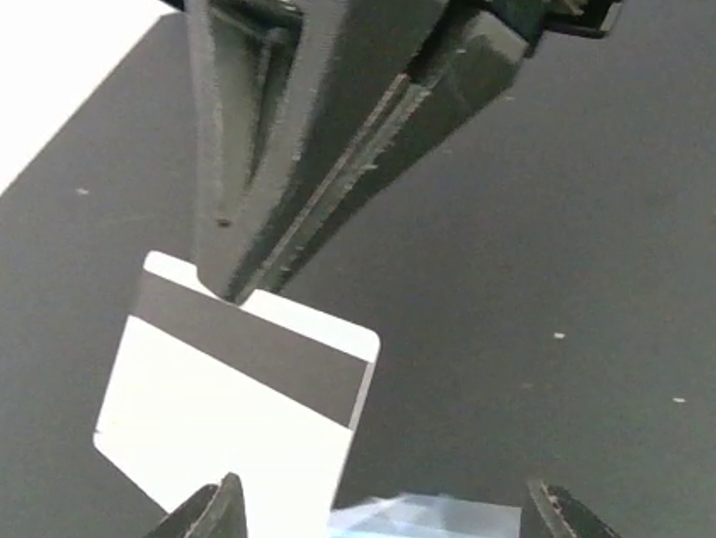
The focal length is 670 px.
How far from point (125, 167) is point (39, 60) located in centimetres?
22.7

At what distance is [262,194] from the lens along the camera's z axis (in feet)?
0.432

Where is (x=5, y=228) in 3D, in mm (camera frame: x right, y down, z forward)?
(-331, -37, 634)

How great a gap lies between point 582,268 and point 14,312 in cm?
43.2

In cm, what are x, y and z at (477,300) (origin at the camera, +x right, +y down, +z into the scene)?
(6.1, 1.6, 34.0)

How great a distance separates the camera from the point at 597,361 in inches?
11.38

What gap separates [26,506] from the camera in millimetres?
381

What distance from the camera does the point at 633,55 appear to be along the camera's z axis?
41.3 centimetres

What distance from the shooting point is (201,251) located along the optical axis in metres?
0.148

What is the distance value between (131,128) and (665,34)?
1.582ft

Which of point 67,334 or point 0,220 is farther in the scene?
point 0,220

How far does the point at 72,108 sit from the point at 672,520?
0.746 m

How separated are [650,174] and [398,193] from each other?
0.149 meters

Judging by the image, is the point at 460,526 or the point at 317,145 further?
the point at 460,526

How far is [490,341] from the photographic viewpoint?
1.052 feet

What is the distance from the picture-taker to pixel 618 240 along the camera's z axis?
327 millimetres

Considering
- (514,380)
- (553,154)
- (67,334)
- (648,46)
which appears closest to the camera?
(514,380)

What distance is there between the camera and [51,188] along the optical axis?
65.0 centimetres

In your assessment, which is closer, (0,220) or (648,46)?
(648,46)

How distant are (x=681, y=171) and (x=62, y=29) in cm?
68.1

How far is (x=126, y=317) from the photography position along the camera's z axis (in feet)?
1.509

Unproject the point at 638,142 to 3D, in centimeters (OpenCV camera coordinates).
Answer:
(15.5, -7.0, 36.4)

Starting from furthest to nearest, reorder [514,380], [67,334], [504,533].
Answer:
[67,334]
[514,380]
[504,533]
